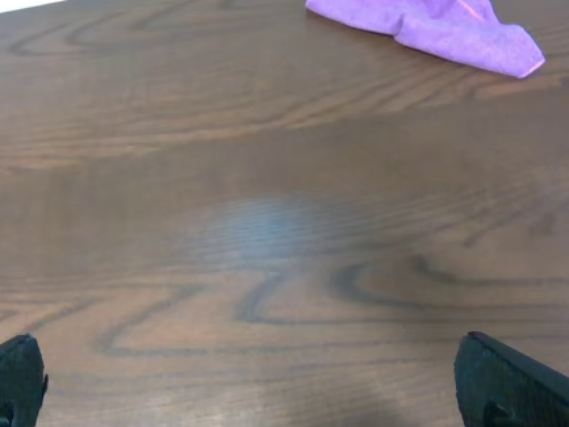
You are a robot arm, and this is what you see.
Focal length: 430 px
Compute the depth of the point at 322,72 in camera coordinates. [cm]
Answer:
54.6
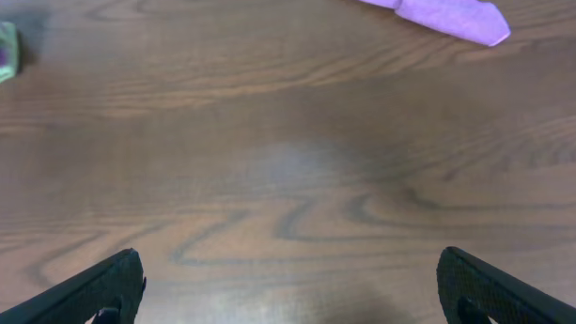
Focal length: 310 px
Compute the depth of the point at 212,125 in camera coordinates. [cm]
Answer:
45.3
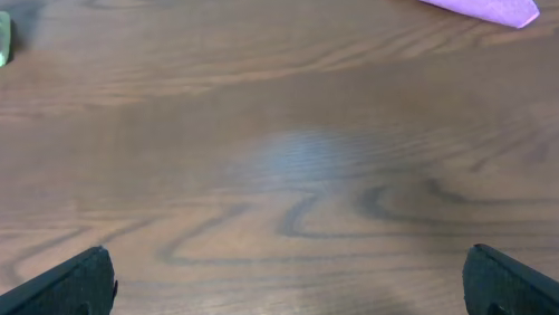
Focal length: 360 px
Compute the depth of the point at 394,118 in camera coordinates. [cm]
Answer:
44.9
